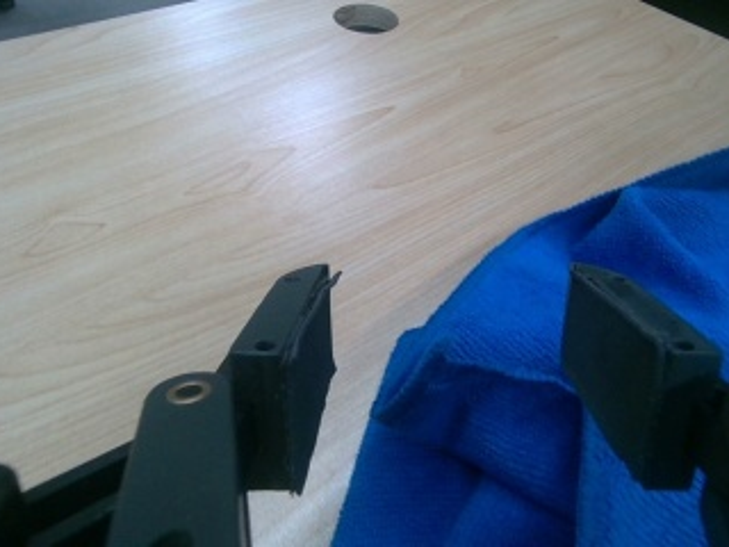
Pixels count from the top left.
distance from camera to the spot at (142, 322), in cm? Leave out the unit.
19.5
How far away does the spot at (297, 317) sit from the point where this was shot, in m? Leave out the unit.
0.082
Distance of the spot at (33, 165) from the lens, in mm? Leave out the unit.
248
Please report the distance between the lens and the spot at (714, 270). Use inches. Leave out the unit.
7.6
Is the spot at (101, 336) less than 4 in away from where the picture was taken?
No
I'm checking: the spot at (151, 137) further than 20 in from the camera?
No
